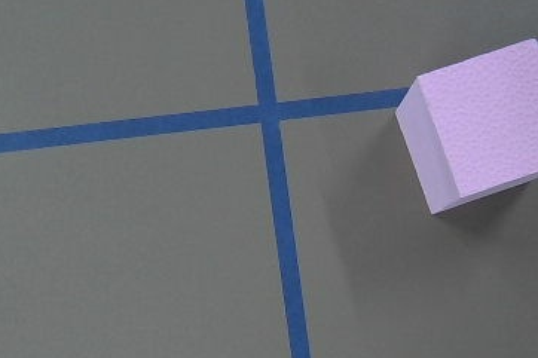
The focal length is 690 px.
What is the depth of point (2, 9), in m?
0.36
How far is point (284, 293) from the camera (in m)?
0.36
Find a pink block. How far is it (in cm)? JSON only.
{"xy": [485, 128], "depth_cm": 31.2}
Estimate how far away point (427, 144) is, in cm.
33.5
